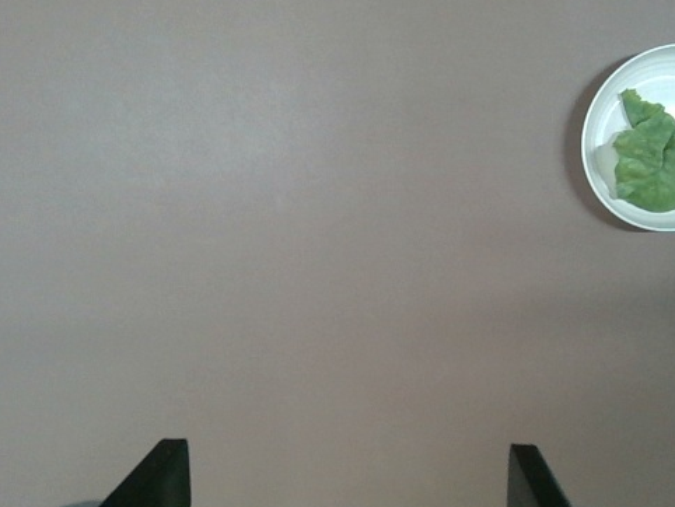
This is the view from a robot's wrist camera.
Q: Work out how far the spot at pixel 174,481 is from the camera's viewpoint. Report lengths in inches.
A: 5.7 inches
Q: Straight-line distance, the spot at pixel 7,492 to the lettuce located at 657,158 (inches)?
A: 35.8 inches
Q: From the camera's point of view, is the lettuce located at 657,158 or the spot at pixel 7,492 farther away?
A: The spot at pixel 7,492
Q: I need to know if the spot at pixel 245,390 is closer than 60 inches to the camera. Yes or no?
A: Yes
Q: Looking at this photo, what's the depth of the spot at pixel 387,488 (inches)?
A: 26.9 inches
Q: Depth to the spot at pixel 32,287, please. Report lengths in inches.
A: 27.5 inches
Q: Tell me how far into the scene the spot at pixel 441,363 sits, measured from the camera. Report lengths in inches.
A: 25.6 inches
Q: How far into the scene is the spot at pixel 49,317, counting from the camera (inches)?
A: 27.7 inches
